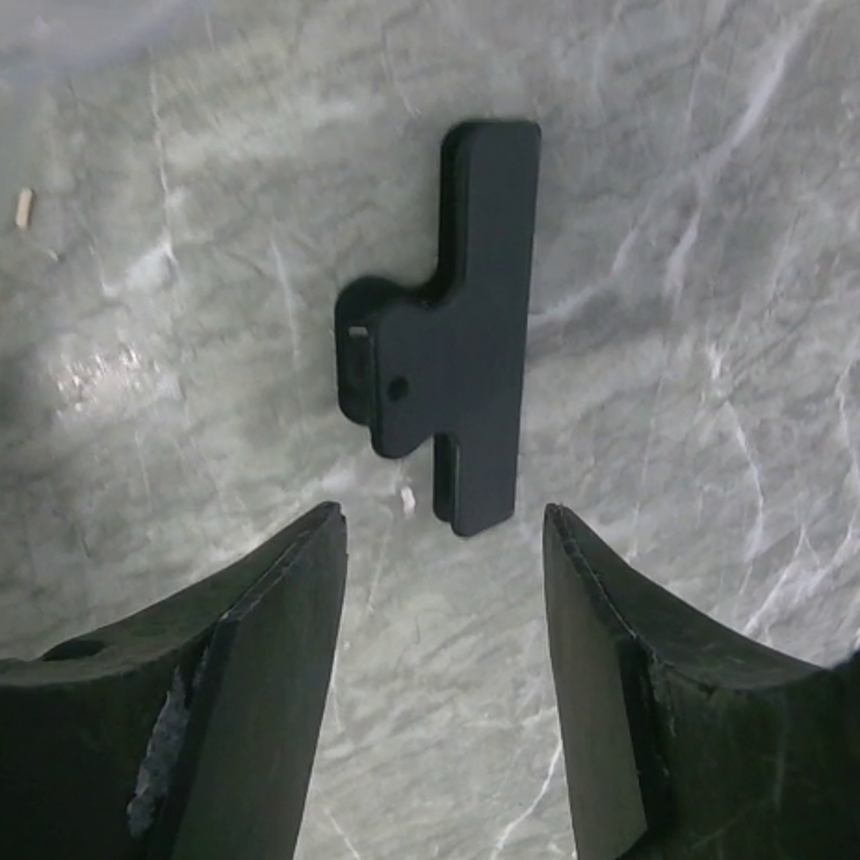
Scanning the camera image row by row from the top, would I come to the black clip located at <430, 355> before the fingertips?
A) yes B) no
A) yes
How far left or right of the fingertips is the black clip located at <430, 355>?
0.003 m to the left
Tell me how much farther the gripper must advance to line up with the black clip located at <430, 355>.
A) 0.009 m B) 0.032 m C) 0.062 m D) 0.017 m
B) 0.032 m
